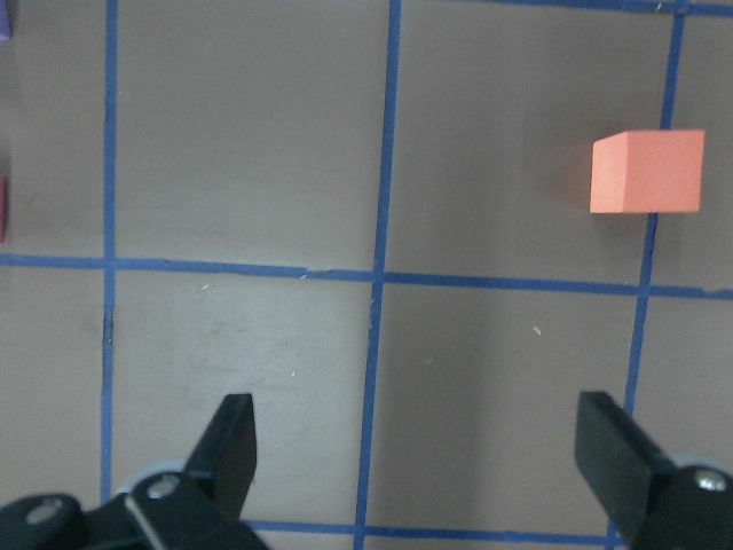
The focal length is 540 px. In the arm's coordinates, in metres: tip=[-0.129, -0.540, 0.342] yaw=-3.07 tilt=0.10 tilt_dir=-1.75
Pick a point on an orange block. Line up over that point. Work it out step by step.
Orange block: pixel (647, 171)
Where the gripper would land: (388, 279)
Error right in the picture ≈ 0.197 m
Error up in the picture ≈ 0.085 m
Picture right, in the arm's axes = (cos(yaw), sin(yaw)) = (cos(-3.07), sin(-3.07)) = (-0.997, -0.072)
Picture up, in the arm's axes = (-sin(yaw), cos(yaw)) = (0.072, -0.997)
Move = error right × picture right + error up × picture up = 0.197 × (-0.997, -0.072) + 0.085 × (0.072, -0.997) = (-0.190, -0.099) m
Target = tip + move = (-0.129, -0.540) + (-0.190, -0.099) = (-0.319, -0.639) m
Distance to move = √((-0.190)² + (-0.099)²) = 0.214 m
Lined up already (within 0.02 m)? 0.214 ≥ 0.02, so no
